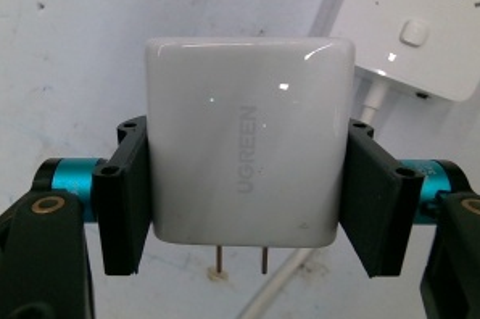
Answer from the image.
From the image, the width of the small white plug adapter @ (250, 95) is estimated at 52 mm.
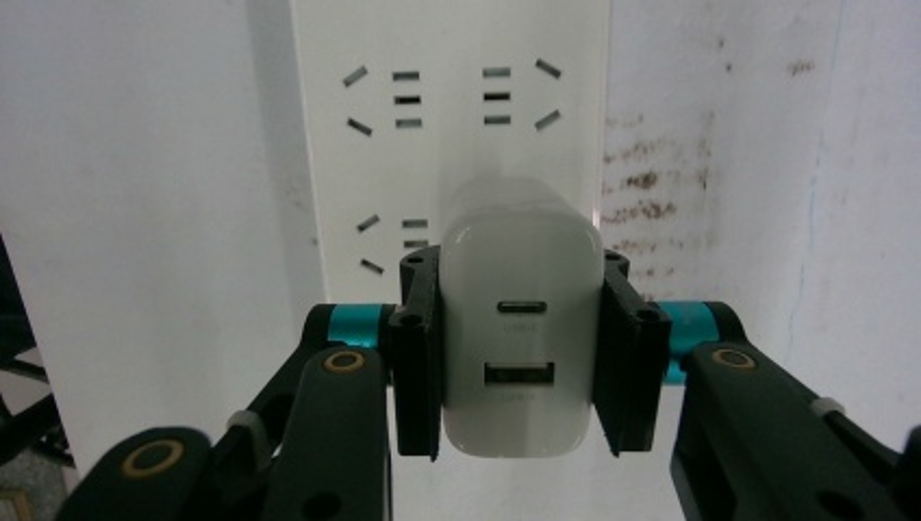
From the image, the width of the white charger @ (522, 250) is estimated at 29 mm.
